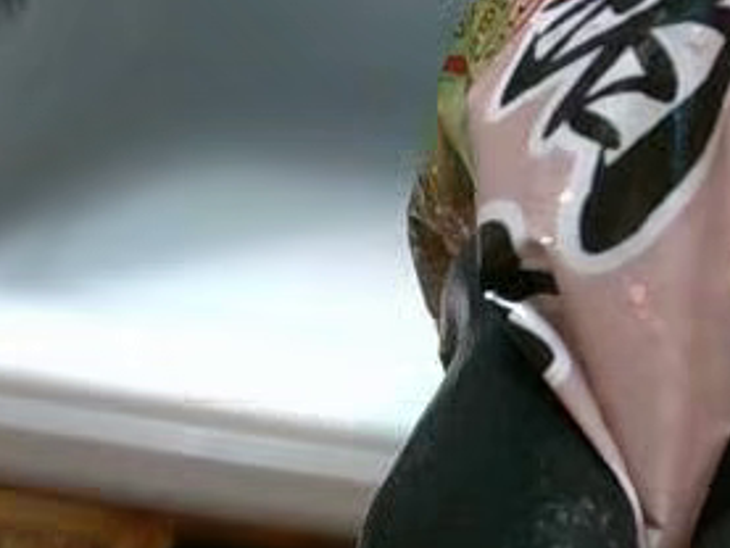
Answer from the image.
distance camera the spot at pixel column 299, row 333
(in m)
0.294 m.
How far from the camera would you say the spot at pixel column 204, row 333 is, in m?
0.294 m.
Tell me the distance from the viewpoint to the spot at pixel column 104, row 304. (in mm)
303 mm.
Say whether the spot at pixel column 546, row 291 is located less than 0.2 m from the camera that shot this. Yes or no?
Yes.
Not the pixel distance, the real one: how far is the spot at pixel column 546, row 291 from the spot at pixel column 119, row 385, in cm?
22.4 cm.
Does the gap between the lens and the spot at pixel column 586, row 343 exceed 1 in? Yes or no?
Yes.
